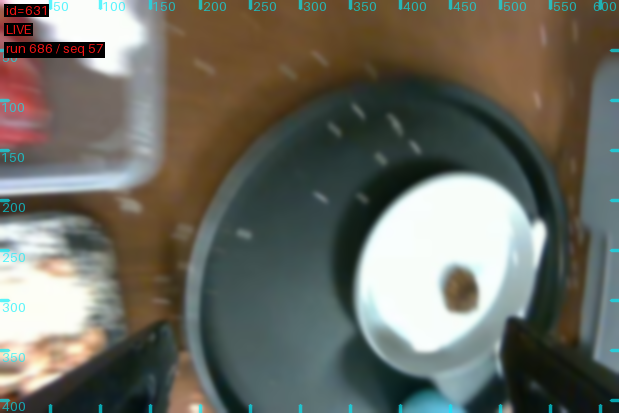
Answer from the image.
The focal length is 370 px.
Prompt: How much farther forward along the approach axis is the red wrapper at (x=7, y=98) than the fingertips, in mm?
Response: 163 mm

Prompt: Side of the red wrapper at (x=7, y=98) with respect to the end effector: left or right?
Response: left

